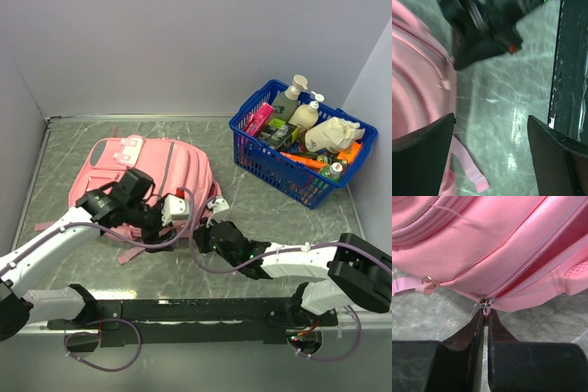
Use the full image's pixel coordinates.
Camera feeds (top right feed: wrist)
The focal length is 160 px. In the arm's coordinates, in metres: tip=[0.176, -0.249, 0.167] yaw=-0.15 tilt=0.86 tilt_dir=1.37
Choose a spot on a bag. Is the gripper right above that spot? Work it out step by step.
Bag: pixel (399, 81)
Spot straight below the gripper: (489, 106)
Offset right in the image ≈ -0.092 m
Offset up in the image ≈ 0.035 m
Image right, in the arm's axes = (cos(yaw), sin(yaw)) = (cos(-0.15), sin(-0.15)) = (0.989, -0.149)
Image up, in the arm's axes = (-sin(yaw), cos(yaw)) = (0.149, 0.989)
Move = offset right × image right + offset up × image up = -0.092 × (0.989, -0.149) + 0.035 × (0.149, 0.989) = (-0.086, 0.048) m
Goal = tip + move = (0.176, -0.249) + (-0.086, 0.048) = (0.090, -0.201) m
Length of the move = √((-0.086)² + 0.048²) = 0.098 m
Lined up (within 0.02 m)? 0.098 ≥ 0.02, so no
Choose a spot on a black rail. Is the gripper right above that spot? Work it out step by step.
Black rail: pixel (579, 73)
Spot straight below the gripper: (489, 106)
Offset right in the image ≈ 0.179 m
Offset up in the image ≈ 0.066 m
Image right, in the arm's axes = (cos(yaw), sin(yaw)) = (cos(-0.15), sin(-0.15)) = (0.989, -0.149)
Image up, in the arm's axes = (-sin(yaw), cos(yaw)) = (0.149, 0.989)
Move = offset right × image right + offset up × image up = 0.179 × (0.989, -0.149) + 0.066 × (0.149, 0.989) = (0.187, 0.039) m
Goal = tip + move = (0.176, -0.249) + (0.187, 0.039) = (0.363, -0.210) m
Length of the move = √(0.187² + 0.039²) = 0.191 m
Lined up (within 0.02 m)? 0.191 ≥ 0.02, so no
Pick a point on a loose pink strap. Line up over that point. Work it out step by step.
Loose pink strap: pixel (468, 169)
Spot straight below the gripper: (489, 106)
Offset right in the image ≈ -0.039 m
Offset up in the image ≈ -0.125 m
Image right, in the arm's axes = (cos(yaw), sin(yaw)) = (cos(-0.15), sin(-0.15)) = (0.989, -0.149)
Image up, in the arm's axes = (-sin(yaw), cos(yaw)) = (0.149, 0.989)
Move = offset right × image right + offset up × image up = -0.039 × (0.989, -0.149) + (-0.125) × (0.149, 0.989) = (-0.057, -0.118) m
Goal = tip + move = (0.176, -0.249) + (-0.057, -0.118) = (0.119, -0.367) m
Length of the move = √((-0.057)² + (-0.118)²) = 0.131 m
Already lined up (within 0.02 m)? 0.131 ≥ 0.02, so no
